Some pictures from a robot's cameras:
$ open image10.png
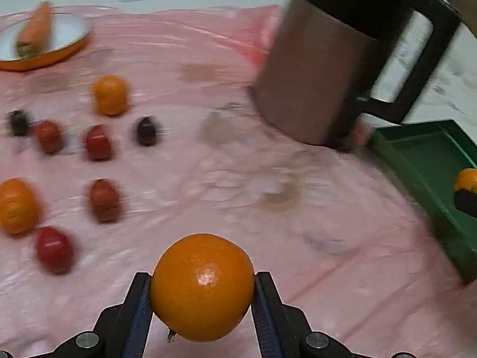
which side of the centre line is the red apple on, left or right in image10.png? Left.
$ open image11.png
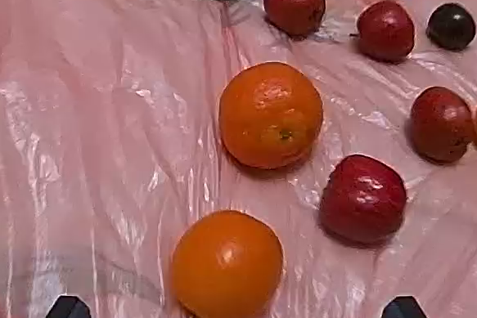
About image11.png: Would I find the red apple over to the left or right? Right.
